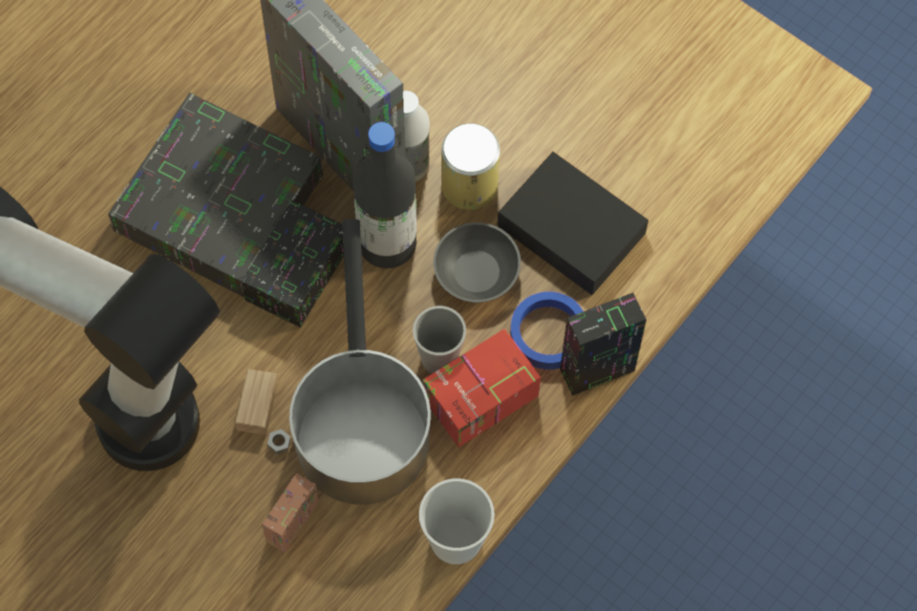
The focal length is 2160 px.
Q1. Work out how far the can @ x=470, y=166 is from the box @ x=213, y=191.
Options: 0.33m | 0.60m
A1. 0.33m

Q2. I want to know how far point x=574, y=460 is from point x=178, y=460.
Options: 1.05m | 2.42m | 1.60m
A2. 1.05m

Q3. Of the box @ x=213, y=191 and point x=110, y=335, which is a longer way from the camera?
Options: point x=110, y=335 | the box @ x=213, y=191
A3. the box @ x=213, y=191

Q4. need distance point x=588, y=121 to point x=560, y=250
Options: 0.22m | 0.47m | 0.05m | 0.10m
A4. 0.22m

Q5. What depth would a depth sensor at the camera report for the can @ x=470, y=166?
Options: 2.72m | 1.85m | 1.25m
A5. 2.72m

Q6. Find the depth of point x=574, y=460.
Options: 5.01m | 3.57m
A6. 3.57m

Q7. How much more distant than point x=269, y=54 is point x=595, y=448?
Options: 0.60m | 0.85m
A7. 0.85m

